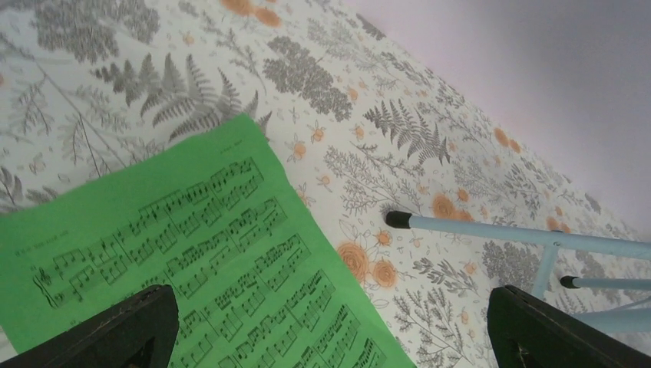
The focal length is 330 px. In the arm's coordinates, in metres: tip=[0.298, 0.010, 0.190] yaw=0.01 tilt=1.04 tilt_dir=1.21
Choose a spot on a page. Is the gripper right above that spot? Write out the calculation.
Page: pixel (193, 222)
Going straight down, the gripper lands at: (199, 339)
Offset right in the image ≈ -0.020 m
Offset up in the image ≈ 0.082 m
Image right, in the arm's axes = (cos(yaw), sin(yaw)) = (cos(0.01), sin(0.01)) = (1.000, 0.010)
Image up, in the arm's axes = (-sin(yaw), cos(yaw)) = (-0.010, 1.000)
Move = offset right × image right + offset up × image up = -0.020 × (1.000, 0.010) + 0.082 × (-0.010, 1.000) = (-0.021, 0.082) m
Target = tip + move = (0.298, 0.010) + (-0.021, 0.082) = (0.277, 0.092) m
Distance to move = √((-0.021)² + 0.082²) = 0.085 m
Lined up (within 0.02 m)? 0.085 ≥ 0.02, so no
